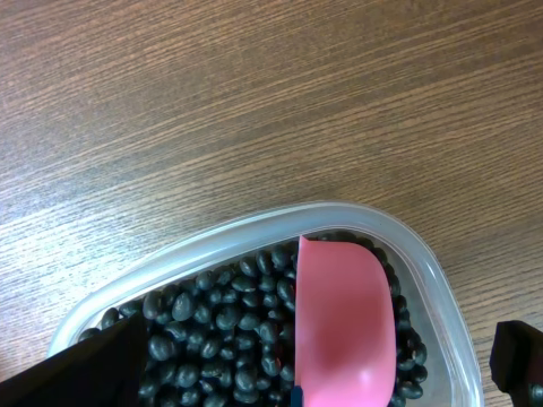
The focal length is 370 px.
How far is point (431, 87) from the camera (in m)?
0.203
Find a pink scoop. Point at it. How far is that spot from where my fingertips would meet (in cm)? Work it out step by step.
Where the fingertips would meet: at (324, 337), depth: about 9.5 cm
Pink scoop: at (345, 362), depth: about 12.7 cm
Forward = object depth - fingertip depth = 12.7 - 9.5 = 3.2 cm
Right of the fingertips: about 0.7 cm
Down from the fingertips: about 2.1 cm
Distance = sqrt(forward^2 + right^2 + down^2) = sqrt(3.2^2 + 0.7^2 + 2.1^2) = 3.9 cm
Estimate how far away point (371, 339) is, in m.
0.130
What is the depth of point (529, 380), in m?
0.082
